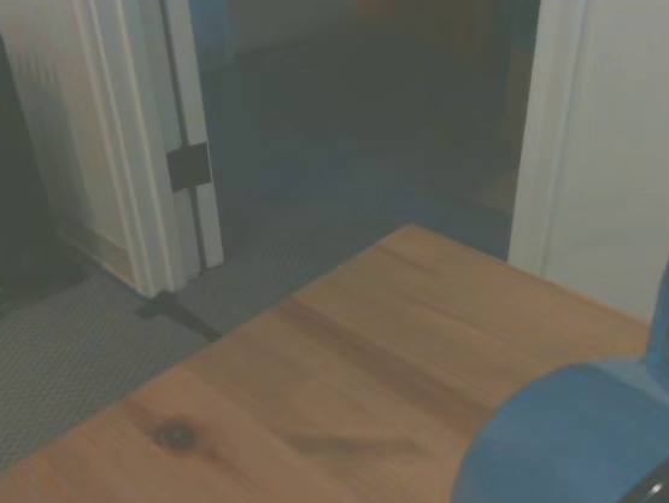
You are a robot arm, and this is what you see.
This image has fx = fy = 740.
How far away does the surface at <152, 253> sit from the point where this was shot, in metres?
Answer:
Its depth is about 1.868m.
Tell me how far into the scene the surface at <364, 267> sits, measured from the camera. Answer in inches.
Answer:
Approximately 21.2in.
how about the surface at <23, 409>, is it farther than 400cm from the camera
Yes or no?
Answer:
no
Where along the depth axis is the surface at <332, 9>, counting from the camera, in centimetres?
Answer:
About 406.6cm.
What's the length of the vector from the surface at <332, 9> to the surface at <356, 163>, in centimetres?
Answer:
177.1cm
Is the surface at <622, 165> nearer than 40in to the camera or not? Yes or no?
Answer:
yes
